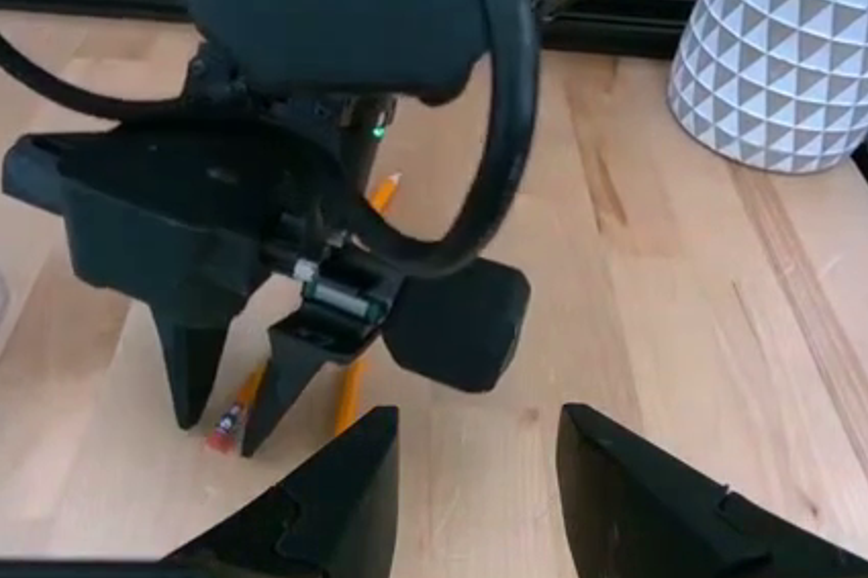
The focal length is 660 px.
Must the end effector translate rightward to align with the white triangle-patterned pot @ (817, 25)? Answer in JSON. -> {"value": true}
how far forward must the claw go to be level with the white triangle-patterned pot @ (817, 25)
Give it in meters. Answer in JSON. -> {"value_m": 0.274}
